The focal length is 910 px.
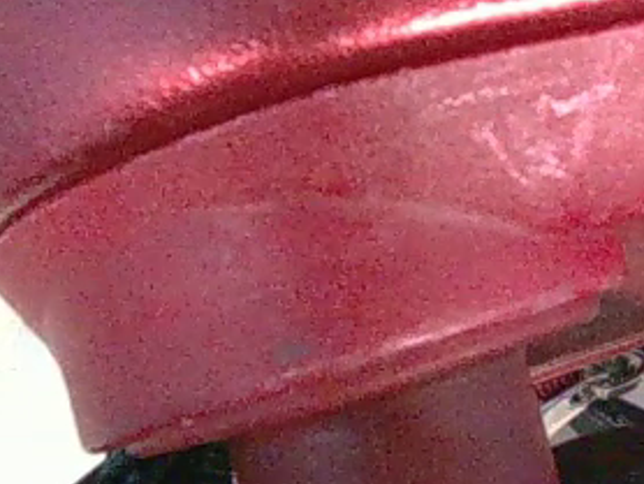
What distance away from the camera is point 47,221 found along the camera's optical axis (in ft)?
0.232

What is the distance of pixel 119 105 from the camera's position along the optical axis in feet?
0.212

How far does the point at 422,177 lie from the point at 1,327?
0.244m

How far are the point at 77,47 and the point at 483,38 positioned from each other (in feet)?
0.093

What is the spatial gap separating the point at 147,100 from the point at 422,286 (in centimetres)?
2.3

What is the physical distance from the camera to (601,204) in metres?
0.067

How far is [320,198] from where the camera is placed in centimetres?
6.4

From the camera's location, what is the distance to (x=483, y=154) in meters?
0.064

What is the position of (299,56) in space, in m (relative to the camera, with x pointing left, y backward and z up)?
(0.001, -0.061, 0.012)

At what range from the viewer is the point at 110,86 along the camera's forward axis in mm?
65

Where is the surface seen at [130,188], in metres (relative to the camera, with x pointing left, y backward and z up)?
(0.013, -0.067, 0.004)

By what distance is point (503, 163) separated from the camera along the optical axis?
0.064 m

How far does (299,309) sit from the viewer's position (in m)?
0.064

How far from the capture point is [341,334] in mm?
64

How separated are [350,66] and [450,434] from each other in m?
0.031

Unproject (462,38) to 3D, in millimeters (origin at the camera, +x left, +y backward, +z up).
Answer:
(-10, -61, 14)

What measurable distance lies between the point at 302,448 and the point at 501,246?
0.023 meters
